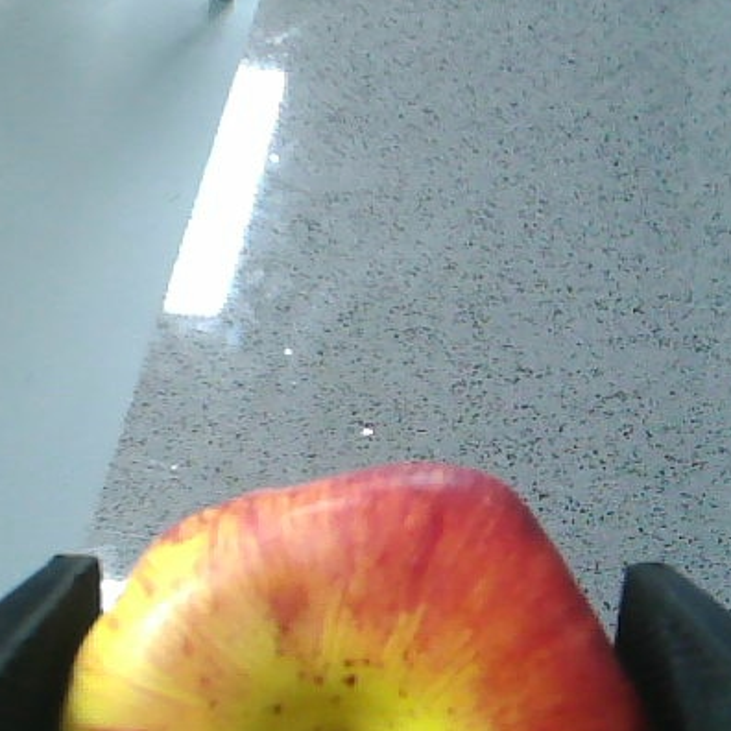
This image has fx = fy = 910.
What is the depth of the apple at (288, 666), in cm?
10.0
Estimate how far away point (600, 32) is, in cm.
59.8
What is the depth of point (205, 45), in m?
2.038
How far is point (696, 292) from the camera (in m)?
0.477
